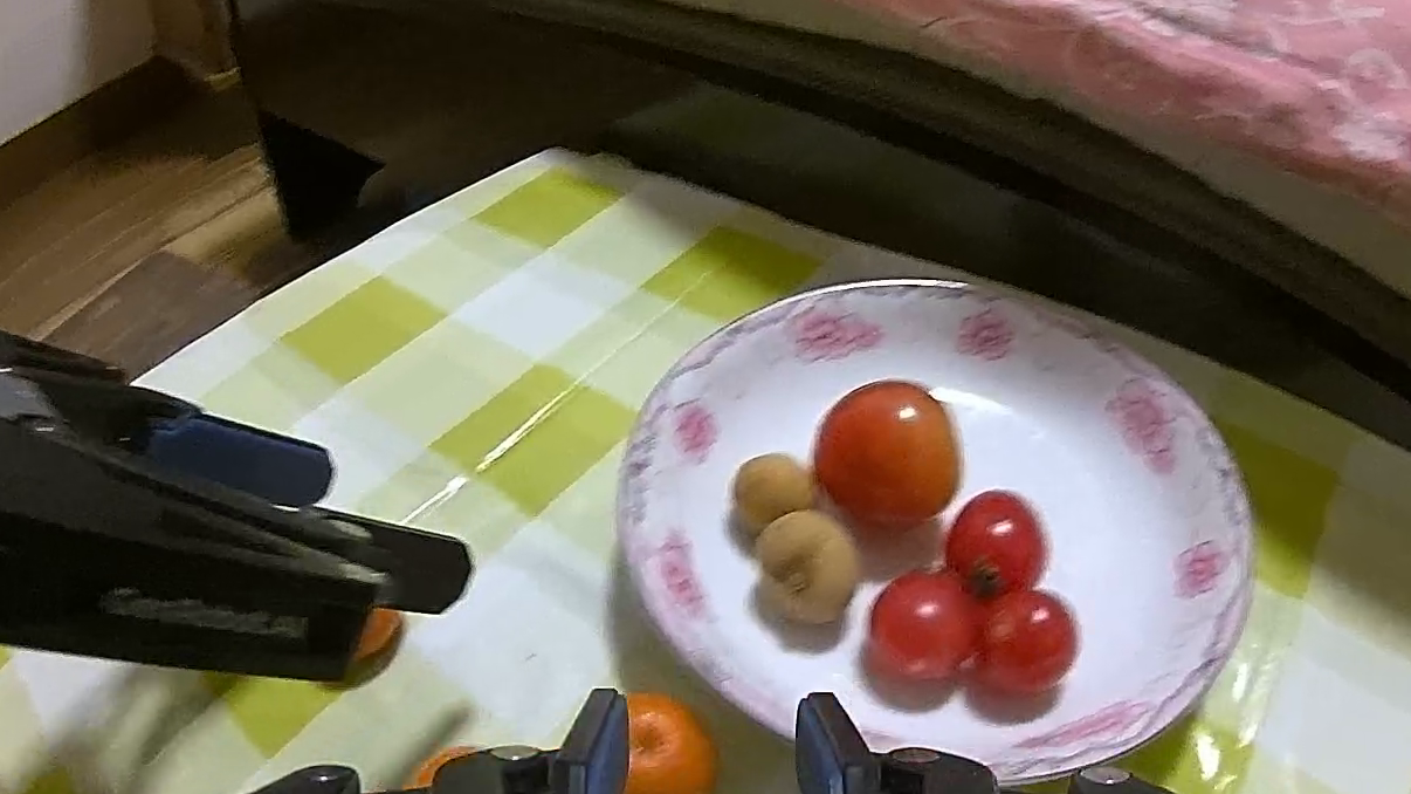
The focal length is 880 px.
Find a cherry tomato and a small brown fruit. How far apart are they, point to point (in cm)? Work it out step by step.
Cherry tomato: at (887, 461), depth ≈ 23.1 cm
Small brown fruit: at (809, 556), depth ≈ 22.0 cm
Difference across the image ≈ 3.4 cm
Depth difference = 23.1 - 22.0 = 1.1 cm
Straight-line distance = sqrt(difference across the image^2 + depth difference^2) = sqrt(3.4^2 + 1.1^2) = 3.6 cm
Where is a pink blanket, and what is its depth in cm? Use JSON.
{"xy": [1342, 75], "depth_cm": 18.6}
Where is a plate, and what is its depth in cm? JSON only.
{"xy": [1068, 419], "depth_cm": 27.0}
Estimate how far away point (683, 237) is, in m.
0.37
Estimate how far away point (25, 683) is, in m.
0.23
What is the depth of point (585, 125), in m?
0.44
